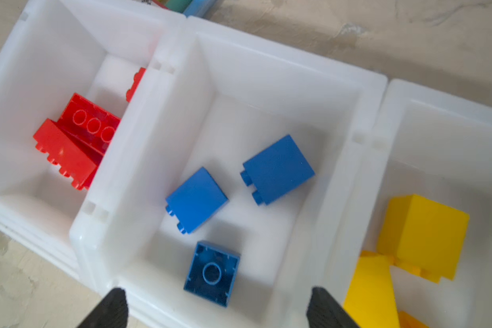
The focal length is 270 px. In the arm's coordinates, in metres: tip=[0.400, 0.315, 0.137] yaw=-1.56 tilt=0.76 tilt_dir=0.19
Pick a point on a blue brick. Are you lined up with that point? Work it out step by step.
Blue brick: pixel (210, 281)
Where the gripper would land if lowered straight down: (239, 272)
Gap right in the image ~ -0.019 m
Gap up in the image ~ -0.005 m
Image right, in the arm's axes = (cos(yaw), sin(yaw)) = (cos(-1.56), sin(-1.56)) = (0.011, -1.000)
Image up, in the arm's axes = (-sin(yaw), cos(yaw)) = (1.000, 0.011)
Move = gap right * image right + gap up * image up = -0.019 * (0.011, -1.000) + (-0.005) * (1.000, 0.011) = (-0.005, 0.019) m
New position = tip + move = (0.400, 0.315) + (-0.005, 0.019) = (0.395, 0.334) m
Length of the move = sqrt((-0.005)**2 + 0.019**2) = 0.01965 m
Lined up (within 0.02 m)? 0.01965 < 0.02, so yes
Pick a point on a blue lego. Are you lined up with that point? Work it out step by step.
Blue lego: pixel (279, 168)
Where the gripper would land if lowered straight down: (239, 272)
Gap right in the image ~ 0.031 m
Gap up in the image ~ 0.064 m
Image right, in the arm's axes = (cos(yaw), sin(yaw)) = (cos(-1.56), sin(-1.56)) = (0.011, -1.000)
Image up, in the arm's axes = (-sin(yaw), cos(yaw)) = (1.000, 0.011)
Move = gap right * image right + gap up * image up = 0.031 * (0.011, -1.000) + 0.064 * (1.000, 0.011) = (0.064, -0.030) m
New position = tip + move = (0.400, 0.315) + (0.064, -0.030) = (0.464, 0.285) m
Length of the move = sqrt(0.064**2 + (-0.030)**2) = 0.071 m
Lined up (within 0.02 m)? 0.071 >= 0.02, so no
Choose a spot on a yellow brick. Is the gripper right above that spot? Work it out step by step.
Yellow brick: pixel (424, 228)
Where the gripper would land if lowered straight down: (239, 272)
Gap right in the image ~ 0.114 m
Gap up in the image ~ 0.026 m
Image right, in the arm's axes = (cos(yaw), sin(yaw)) = (cos(-1.56), sin(-1.56)) = (0.011, -1.000)
Image up, in the arm's axes = (-sin(yaw), cos(yaw)) = (1.000, 0.011)
Move = gap right * image right + gap up * image up = 0.114 * (0.011, -1.000) + 0.026 * (1.000, 0.011) = (0.027, -0.114) m
New position = tip + move = (0.400, 0.315) + (0.027, -0.114) = (0.427, 0.201) m
Length of the move = sqrt(0.027**2 + (-0.114)**2) = 0.117 m
Lined up (within 0.02 m)? 0.117 >= 0.02, so no
